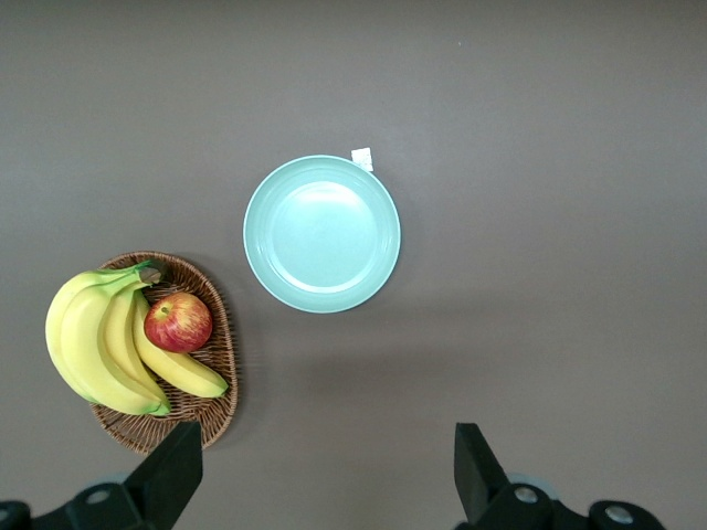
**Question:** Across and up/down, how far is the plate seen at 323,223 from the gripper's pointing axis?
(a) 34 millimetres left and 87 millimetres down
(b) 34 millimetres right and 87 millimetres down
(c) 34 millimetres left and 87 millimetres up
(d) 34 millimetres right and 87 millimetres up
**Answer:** c

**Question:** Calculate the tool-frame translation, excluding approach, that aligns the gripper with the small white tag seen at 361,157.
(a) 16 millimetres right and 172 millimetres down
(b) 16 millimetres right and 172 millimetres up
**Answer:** b

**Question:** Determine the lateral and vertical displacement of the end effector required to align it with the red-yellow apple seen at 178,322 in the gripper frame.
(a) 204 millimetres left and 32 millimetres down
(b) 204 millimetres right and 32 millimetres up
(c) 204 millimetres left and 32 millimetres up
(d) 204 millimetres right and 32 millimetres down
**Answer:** a

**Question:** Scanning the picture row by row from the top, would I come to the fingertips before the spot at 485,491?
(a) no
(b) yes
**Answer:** b

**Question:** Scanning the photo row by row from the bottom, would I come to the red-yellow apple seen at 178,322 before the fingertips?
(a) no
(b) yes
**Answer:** a

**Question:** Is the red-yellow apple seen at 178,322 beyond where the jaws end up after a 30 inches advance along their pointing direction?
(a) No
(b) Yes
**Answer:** a

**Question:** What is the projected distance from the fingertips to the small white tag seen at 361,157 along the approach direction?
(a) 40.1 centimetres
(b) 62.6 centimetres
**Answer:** a

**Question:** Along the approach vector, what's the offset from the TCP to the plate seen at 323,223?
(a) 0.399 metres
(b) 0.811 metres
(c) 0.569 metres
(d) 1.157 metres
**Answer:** a

